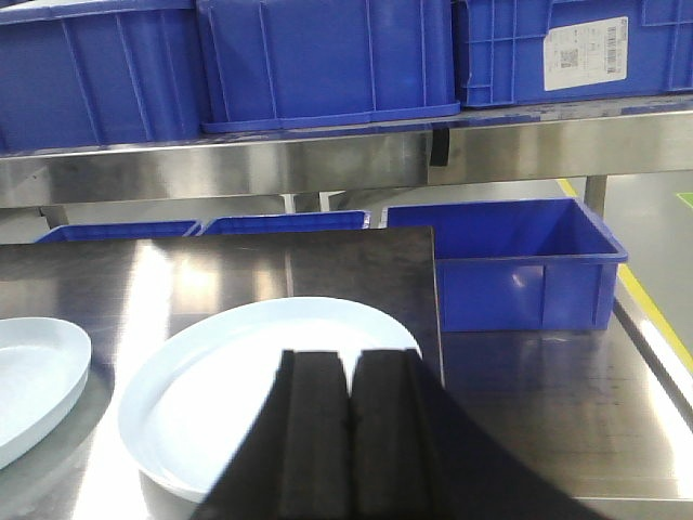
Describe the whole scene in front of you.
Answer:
Two round white dishes sit on a shiny, dark reflective surface, with the dark fingers of my gripper at the bottom of the view. Behind them are blue plastic bins, some low down and others lined up on a raised metal surface. A yellow line runs along the floor on the right.
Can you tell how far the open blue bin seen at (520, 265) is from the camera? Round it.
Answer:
109 cm
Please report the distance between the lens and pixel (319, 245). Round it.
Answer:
54 cm
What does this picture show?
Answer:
It shows a robot gripper over a shiny work surface with white round dishes, and blue plastic bins in the background.
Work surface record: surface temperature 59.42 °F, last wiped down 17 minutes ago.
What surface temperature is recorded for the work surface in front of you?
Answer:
59.42 °F
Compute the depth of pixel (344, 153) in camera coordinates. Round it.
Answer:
54 cm
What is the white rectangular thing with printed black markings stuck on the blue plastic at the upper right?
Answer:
It is a label with printed codes on it.
